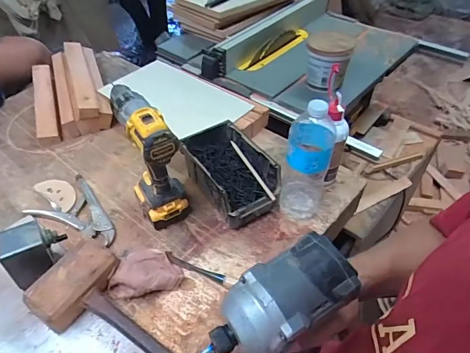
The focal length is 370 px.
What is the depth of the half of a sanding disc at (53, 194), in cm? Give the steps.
Opposite edges: (40, 182), (68, 211)
Physical size across the view ≈ 9.1 cm
Size in pixels = sqrt((68 - 40)^2 + (211 - 182)^2) = 40 px
Distance from the camera = focal length * physical size / size in pixels = 370 * 9.1 / 40 = 84.2 cm
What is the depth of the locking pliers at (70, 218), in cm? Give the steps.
Opposite edges: (23, 210), (111, 245)
Physical size across the view ≈ 20.2 cm
Size in pixels = sqrt((111 - 23)^2 + (245 - 210)^2) = 95 px
Distance from the camera = focal length * physical size / size in pixels = 370 * 20.2 / 95 = 78.7 cm
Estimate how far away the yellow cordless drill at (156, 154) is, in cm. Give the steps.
Opposite edges: (120, 84), (160, 229)
Physical size across the view ≈ 28.6 cm
Size in pixels = sqrt((160 - 120)^2 + (229 - 84)^2) = 150 px
Distance from the camera = focal length * physical size / size in pixels = 370 * 28.6 / 150 = 70.5 cm
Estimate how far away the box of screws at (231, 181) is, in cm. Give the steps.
Opposite edges: (203, 131), (268, 213)
Physical size across the view ≈ 22.0 cm
Size in pixels = sqrt((268 - 203)^2 + (213 - 131)^2) = 105 px
Distance from the camera = focal length * physical size / size in pixels = 370 * 22.0 / 105 = 77.5 cm
